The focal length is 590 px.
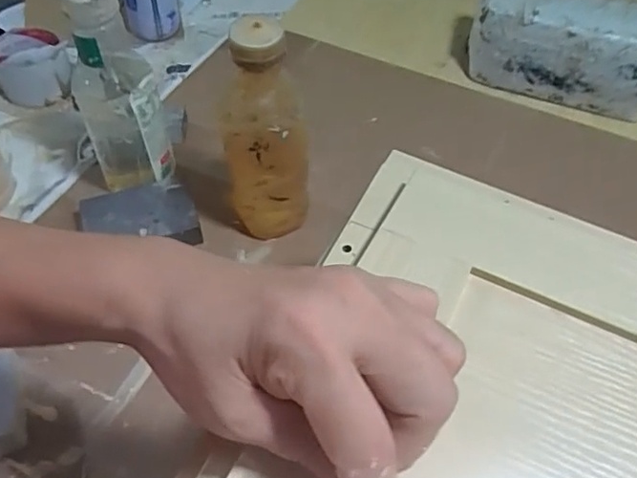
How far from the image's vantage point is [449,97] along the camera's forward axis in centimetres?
68.8

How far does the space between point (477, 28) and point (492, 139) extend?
5.66 inches

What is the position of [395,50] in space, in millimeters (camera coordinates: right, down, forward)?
(121, -294, 916)

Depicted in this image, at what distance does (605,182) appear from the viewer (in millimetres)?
657

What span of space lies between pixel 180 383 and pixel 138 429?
27.1cm

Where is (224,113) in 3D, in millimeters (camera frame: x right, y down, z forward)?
(-72, -97, 456)

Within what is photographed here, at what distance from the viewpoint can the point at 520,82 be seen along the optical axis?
70.8cm

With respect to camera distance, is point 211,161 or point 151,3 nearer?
point 211,161

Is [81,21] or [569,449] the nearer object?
[569,449]

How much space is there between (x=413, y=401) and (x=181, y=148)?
512 millimetres

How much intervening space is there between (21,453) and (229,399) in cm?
31.8

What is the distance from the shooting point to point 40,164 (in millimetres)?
621

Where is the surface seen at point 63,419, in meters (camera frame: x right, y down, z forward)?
(-0.193, 0.136, 0.455)

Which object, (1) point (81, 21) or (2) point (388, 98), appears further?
(2) point (388, 98)

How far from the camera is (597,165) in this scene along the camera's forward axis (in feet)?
2.14

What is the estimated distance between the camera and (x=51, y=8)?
2.767ft

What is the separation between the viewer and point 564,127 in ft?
2.13

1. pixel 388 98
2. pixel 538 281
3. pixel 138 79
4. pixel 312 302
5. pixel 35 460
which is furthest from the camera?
pixel 388 98

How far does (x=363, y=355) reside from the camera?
19.6 centimetres

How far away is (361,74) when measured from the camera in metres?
0.73

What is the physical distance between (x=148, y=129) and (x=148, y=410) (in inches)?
9.49

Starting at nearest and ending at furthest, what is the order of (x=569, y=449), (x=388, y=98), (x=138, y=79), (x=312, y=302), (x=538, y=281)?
(x=312, y=302) → (x=569, y=449) → (x=538, y=281) → (x=138, y=79) → (x=388, y=98)

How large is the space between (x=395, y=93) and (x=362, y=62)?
7.4cm
